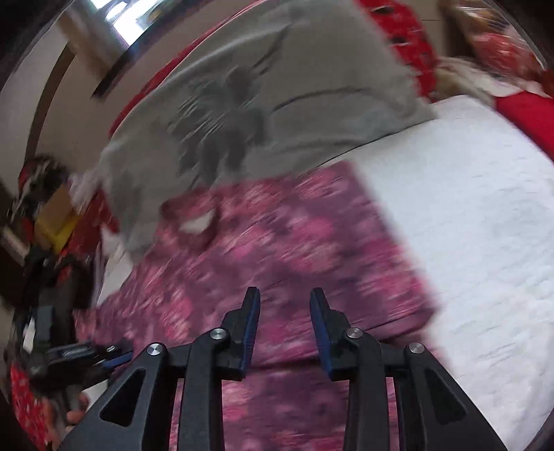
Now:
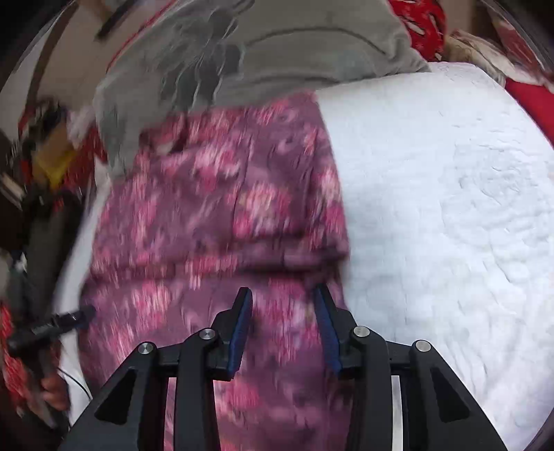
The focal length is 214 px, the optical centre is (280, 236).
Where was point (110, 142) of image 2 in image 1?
[124, 212]
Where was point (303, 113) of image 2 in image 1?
[353, 188]
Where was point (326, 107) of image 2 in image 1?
[365, 174]
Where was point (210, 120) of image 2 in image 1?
[242, 195]
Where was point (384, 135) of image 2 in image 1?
[427, 201]
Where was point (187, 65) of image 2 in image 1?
[207, 131]
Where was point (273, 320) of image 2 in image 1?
hidden
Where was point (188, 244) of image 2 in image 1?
[264, 337]
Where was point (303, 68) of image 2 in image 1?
[331, 134]
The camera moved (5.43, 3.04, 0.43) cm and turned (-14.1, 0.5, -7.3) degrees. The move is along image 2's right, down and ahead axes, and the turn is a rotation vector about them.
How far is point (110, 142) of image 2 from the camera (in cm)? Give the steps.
In image 1: (124, 212)
Lens distortion: too large to triangulate
Depth: about 32.6 cm
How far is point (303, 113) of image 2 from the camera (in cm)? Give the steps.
In image 1: (353, 188)
Lens distortion: too large to triangulate
Depth: about 17.0 cm
